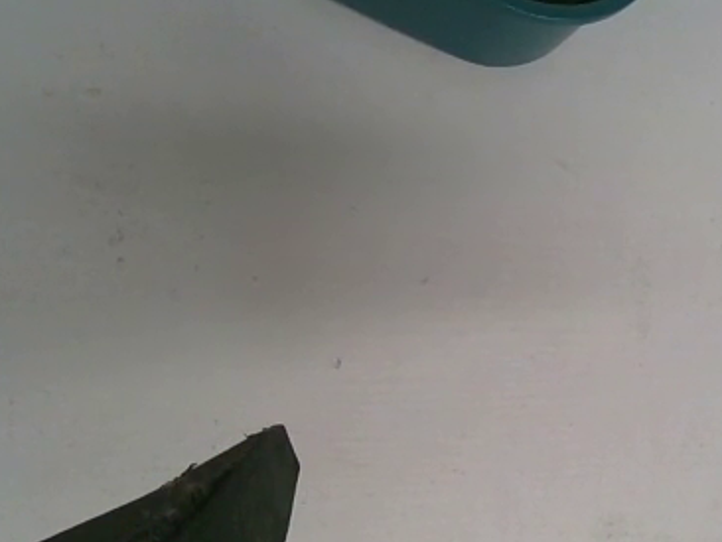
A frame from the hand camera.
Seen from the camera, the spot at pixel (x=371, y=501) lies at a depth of 271 mm.
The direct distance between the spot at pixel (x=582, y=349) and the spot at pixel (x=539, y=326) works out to 20 mm.
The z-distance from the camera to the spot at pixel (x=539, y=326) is 294 mm.
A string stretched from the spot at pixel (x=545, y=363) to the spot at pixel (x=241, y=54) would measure 160 mm.
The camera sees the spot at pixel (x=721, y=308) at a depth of 311 mm.
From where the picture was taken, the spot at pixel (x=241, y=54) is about 294 mm away.
